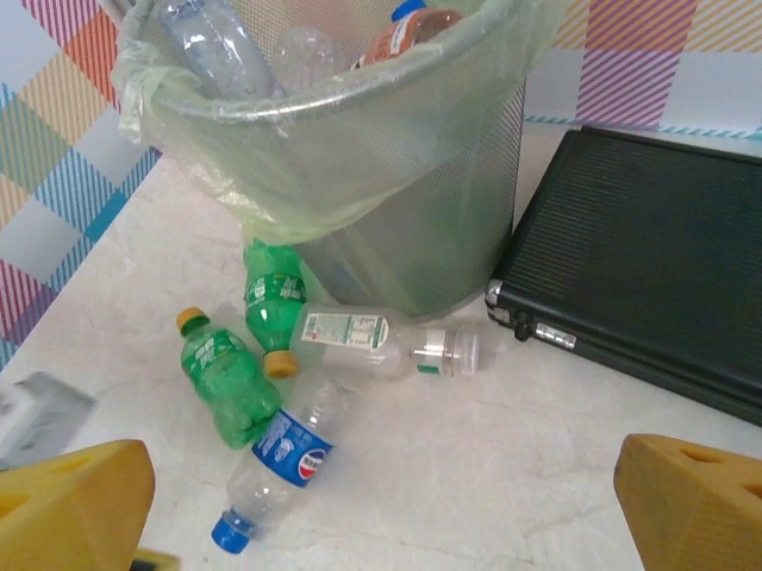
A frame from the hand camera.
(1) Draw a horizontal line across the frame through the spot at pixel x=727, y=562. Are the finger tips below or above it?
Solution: Above.
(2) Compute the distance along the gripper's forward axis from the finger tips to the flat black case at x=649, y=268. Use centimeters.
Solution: 26.1
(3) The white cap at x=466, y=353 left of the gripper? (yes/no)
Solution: No.
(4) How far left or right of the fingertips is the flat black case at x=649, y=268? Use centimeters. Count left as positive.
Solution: -20.9
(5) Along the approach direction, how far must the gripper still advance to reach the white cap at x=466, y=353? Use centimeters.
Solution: 25.0
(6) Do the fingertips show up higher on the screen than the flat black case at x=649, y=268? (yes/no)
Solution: No.
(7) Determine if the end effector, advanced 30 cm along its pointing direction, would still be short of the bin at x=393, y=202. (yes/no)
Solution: No.
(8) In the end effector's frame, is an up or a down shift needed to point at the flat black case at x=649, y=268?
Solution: down
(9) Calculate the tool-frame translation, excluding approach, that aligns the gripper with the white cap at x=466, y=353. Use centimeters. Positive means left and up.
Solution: (-7.1, -14.4)
